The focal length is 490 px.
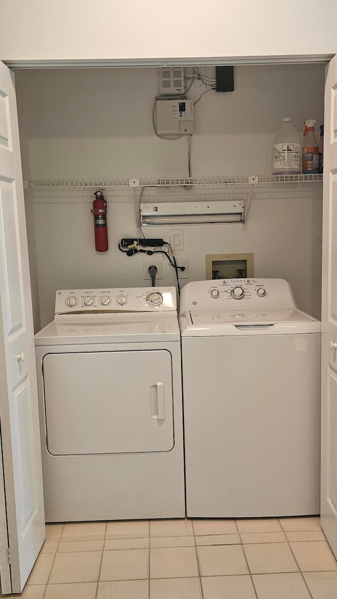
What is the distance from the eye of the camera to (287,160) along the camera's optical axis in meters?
2.55

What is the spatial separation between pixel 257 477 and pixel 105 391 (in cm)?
80

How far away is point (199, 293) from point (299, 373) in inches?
28.3

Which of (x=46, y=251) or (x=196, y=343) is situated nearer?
(x=196, y=343)

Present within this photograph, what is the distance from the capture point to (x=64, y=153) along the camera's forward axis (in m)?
2.79

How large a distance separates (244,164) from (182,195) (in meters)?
0.39

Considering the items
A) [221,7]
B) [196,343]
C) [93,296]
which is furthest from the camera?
[93,296]

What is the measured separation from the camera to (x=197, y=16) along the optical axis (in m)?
1.83

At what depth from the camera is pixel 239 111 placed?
2775 mm

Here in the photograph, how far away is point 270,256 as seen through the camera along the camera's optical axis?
2902 mm

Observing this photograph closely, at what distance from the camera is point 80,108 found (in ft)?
9.05

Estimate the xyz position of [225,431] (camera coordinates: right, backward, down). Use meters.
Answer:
(0.26, -2.23, 0.60)

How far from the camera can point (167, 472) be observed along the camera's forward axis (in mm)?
2252

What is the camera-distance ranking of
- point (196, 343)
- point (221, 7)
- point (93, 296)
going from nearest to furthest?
1. point (221, 7)
2. point (196, 343)
3. point (93, 296)

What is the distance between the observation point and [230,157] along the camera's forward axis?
2.81 metres

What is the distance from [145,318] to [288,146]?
45.4 inches

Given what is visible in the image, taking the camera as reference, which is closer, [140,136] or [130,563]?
[130,563]

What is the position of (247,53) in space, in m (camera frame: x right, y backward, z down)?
(0.30, -1.86, -0.93)

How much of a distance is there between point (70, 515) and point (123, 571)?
0.42 m

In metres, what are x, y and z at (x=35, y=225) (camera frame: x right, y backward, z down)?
(-0.77, -2.84, -0.43)

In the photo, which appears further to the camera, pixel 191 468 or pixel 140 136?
pixel 140 136

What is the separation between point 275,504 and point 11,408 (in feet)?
4.24

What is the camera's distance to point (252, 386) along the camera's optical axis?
220 cm
